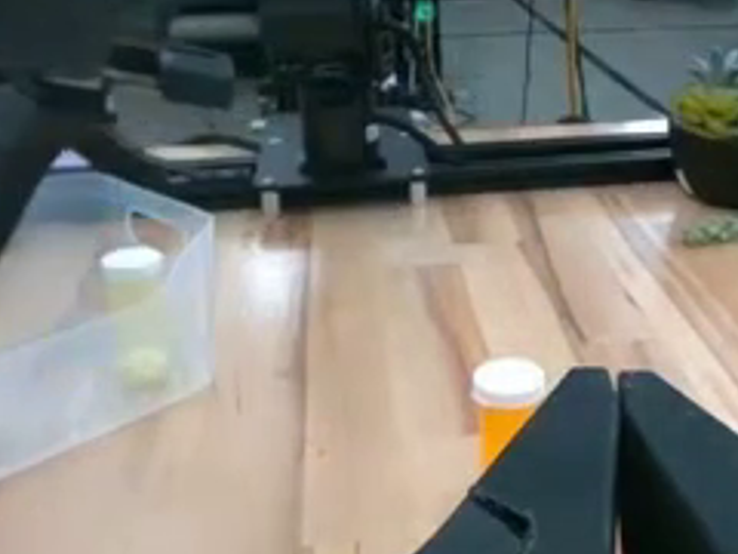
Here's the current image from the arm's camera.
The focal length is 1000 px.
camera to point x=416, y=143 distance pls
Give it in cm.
approximately 78.1 centimetres

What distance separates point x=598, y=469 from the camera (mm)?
approximately 78 millimetres

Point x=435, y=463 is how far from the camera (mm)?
approximately 429 millimetres

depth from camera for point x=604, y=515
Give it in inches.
approximately 2.8 inches

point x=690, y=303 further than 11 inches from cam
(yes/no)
yes

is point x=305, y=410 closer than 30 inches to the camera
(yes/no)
yes

